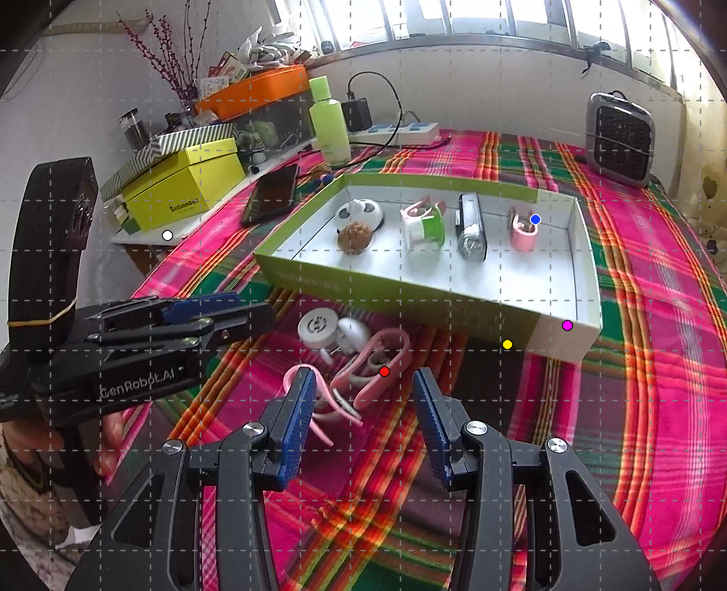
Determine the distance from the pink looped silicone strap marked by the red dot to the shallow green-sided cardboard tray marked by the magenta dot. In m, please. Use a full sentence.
Measured point to point, the pink looped silicone strap marked by the red dot and the shallow green-sided cardboard tray marked by the magenta dot are 0.098 meters apart.
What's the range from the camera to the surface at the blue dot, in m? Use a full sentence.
Seen from the camera, the surface at the blue dot lies at a depth of 0.191 meters.
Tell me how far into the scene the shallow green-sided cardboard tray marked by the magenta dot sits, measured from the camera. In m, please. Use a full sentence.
From the lens, the shallow green-sided cardboard tray marked by the magenta dot is about 0.111 meters away.
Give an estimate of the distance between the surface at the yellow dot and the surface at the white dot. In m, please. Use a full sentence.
Measured in 3D, the distance from the surface at the yellow dot to the surface at the white dot is 0.557 meters.
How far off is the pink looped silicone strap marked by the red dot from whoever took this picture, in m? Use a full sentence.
The pink looped silicone strap marked by the red dot lies at roughly 0.139 meters from the camera.
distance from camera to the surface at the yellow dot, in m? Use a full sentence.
The z-distance from the camera to the surface at the yellow dot is 0.145 meters.
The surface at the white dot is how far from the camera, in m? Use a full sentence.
From the viewpoint of this photo, the surface at the white dot is 0.430 meters away.
